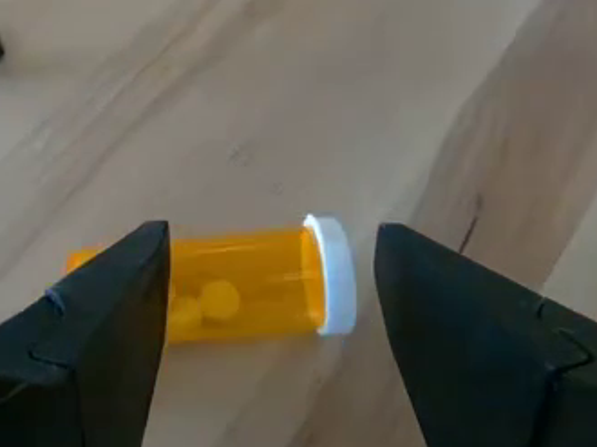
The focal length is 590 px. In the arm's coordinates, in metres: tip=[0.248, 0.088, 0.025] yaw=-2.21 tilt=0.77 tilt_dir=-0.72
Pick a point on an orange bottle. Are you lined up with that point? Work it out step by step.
Orange bottle: at (259, 283)
Spot straight below the gripper: (270, 273)
Error right in the image ≈ -0.002 m
Error up in the image ≈ -0.002 m
Image right, in the arm's axes = (cos(yaw), sin(yaw)) = (cos(-2.21), sin(-2.21)) = (-0.597, -0.803)
Image up, in the arm's axes = (-sin(yaw), cos(yaw)) = (0.803, -0.597)
Move = error right × image right + error up × image up = -0.002 × (-0.597, -0.803) + (-0.002) × (0.803, -0.597) = (0.000, 0.003) m
Goal = tip + move = (0.248, 0.088) + (0.000, 0.003) = (0.248, 0.091) m
Length of the move = √(0.000² + 0.003²) = 0.003 m
Lined up (within 0.02 m)? 0.003 < 0.02, so yes
